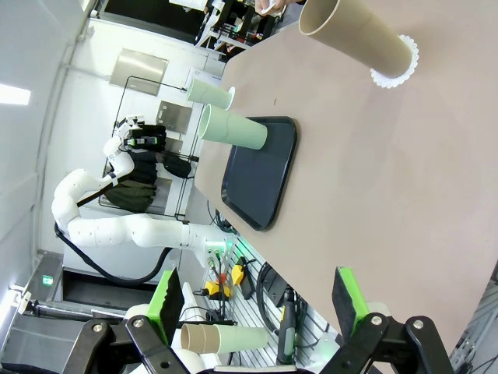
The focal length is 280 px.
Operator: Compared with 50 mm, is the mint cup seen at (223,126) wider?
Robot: Yes.
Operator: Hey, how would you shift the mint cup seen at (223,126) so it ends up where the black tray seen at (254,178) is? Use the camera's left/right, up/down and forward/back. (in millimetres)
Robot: 73 mm right, 115 mm down and 85 mm forward.
